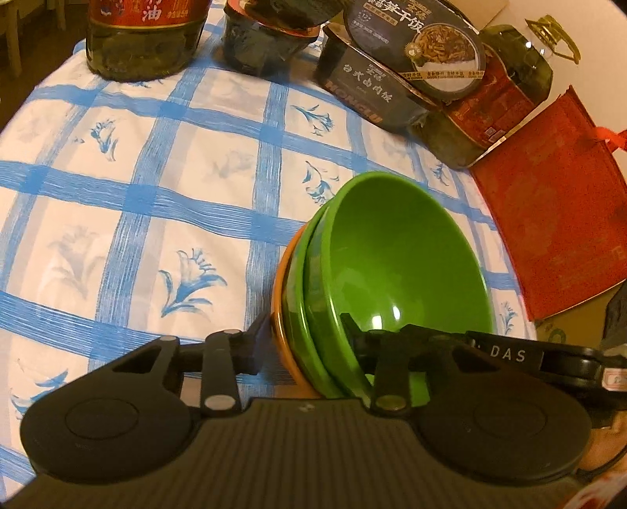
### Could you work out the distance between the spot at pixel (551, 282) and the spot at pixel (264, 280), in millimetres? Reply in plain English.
Going straight from the spot at pixel (551, 282) to the spot at pixel (264, 280) covers 477 mm.

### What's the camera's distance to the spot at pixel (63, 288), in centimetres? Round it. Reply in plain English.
The spot at pixel (63, 288) is at a depth of 16 cm.

